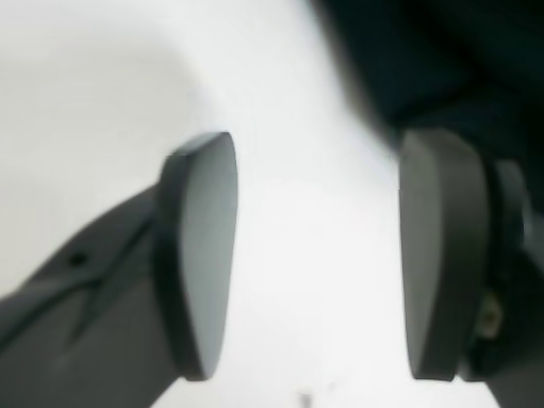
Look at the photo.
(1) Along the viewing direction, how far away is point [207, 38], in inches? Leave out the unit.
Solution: 6.7
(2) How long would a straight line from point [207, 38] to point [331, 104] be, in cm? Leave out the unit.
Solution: 4.1
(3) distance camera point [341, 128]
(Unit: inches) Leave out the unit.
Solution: 7.0
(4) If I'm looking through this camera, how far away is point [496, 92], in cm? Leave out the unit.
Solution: 16.9
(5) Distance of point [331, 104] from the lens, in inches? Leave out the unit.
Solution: 7.0
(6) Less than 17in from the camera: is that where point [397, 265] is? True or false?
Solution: true
